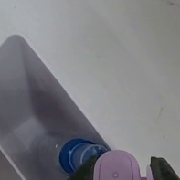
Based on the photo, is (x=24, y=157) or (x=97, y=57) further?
(x=97, y=57)

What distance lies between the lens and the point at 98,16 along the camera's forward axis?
35.9 cm

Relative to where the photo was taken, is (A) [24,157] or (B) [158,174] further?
(A) [24,157]

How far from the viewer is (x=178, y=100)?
32.8cm

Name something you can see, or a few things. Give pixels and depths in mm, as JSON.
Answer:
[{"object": "blue-capped bottle", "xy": [78, 153], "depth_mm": 201}]

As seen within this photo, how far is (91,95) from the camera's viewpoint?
0.334 m

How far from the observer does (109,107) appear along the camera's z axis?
1.082 ft

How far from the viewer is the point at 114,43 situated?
350mm

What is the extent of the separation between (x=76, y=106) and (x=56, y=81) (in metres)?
0.019

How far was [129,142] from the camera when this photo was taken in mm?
318

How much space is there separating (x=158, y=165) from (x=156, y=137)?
19.6cm

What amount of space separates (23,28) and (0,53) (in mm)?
147

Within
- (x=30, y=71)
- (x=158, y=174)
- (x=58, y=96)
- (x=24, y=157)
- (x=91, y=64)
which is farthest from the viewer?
(x=91, y=64)

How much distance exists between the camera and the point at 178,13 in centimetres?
35.7

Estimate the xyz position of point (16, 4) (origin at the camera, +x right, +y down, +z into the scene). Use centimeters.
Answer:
(-6.9, -8.2, 36.8)

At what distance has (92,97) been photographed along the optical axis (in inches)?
13.14

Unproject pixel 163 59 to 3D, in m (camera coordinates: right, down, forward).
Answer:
(0.071, -0.029, 0.342)

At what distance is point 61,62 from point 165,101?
0.339ft
